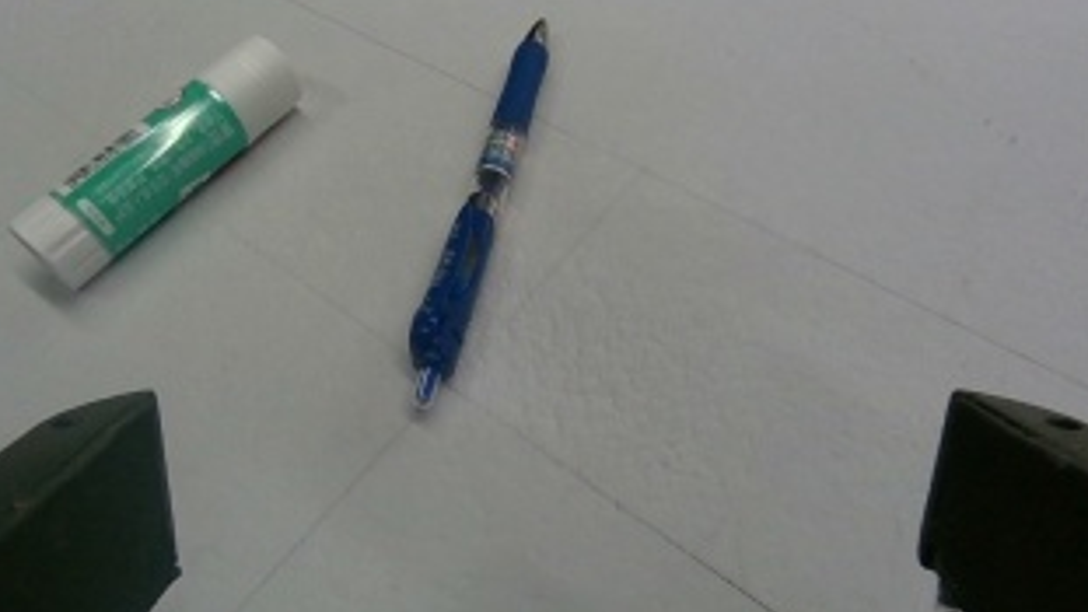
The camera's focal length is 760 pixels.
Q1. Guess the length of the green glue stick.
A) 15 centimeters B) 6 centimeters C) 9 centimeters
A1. C

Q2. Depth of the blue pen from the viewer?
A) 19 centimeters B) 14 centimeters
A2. A

